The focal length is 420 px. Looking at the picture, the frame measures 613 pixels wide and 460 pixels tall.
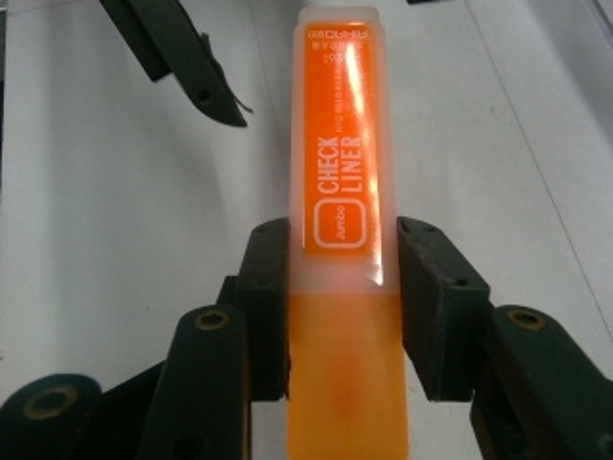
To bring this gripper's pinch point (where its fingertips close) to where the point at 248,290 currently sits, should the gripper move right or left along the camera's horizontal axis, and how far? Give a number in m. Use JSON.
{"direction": "left", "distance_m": 0.018}

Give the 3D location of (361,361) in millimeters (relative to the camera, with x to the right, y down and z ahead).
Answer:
(10, 23, 74)

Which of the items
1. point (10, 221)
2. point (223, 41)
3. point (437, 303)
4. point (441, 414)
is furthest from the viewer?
point (223, 41)

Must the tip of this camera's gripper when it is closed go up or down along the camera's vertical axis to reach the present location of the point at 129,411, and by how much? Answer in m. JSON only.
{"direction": "down", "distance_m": 0.021}

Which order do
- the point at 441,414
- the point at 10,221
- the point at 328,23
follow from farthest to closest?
1. the point at 10,221
2. the point at 441,414
3. the point at 328,23

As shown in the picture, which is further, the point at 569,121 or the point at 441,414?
the point at 569,121

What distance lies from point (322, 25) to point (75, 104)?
0.121m

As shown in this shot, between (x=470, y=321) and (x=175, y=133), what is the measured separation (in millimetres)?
132

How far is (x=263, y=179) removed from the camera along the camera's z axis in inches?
6.08

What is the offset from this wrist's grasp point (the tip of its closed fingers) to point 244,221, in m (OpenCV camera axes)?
(-0.031, -0.009, 0.038)

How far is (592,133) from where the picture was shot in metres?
0.158

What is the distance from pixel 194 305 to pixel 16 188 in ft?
0.275

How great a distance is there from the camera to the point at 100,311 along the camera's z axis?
14.2 cm

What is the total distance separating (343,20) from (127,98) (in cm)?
10.9

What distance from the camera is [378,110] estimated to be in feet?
0.289

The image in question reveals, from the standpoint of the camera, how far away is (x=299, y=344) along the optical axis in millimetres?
76

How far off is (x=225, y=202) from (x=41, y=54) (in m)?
0.106

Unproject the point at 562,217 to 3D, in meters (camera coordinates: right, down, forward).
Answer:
(0.091, -0.004, 0.148)

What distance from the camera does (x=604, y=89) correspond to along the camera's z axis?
16.3cm

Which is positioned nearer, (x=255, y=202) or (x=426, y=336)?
(x=426, y=336)

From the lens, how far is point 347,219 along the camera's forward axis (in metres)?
0.082

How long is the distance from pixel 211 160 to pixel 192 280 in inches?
1.82

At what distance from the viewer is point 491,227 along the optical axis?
147 mm

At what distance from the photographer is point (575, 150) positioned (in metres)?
0.156

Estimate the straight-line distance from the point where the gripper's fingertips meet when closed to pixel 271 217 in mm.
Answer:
45

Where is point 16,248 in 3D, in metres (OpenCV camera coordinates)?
(-0.104, 0.007, 0.149)

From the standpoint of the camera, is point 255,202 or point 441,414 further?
point 255,202
